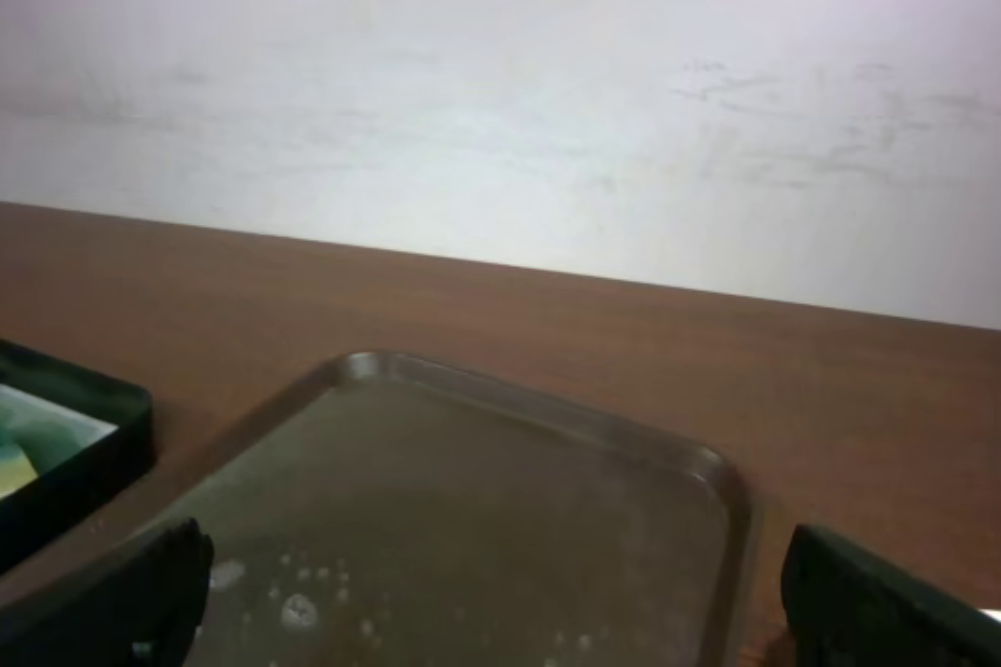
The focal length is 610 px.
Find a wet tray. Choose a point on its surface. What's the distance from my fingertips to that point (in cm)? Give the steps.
Where the fingertips would meet: pixel (491, 551), depth: about 9.5 cm
Wet tray: pixel (453, 520), depth: about 32.9 cm
Forward = object depth - fingertip depth = 32.9 - 9.5 = 23.4 cm
Right of the fingertips: about -2.1 cm
Down from the fingertips: about 6.9 cm
Total distance = sqrt(forward^2 + right^2 + down^2) = sqrt(23.4^2 + (-2.1)^2 + 6.9^2) = 24.5 cm
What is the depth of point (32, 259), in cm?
64.0
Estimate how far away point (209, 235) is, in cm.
71.3
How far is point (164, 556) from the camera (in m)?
0.083
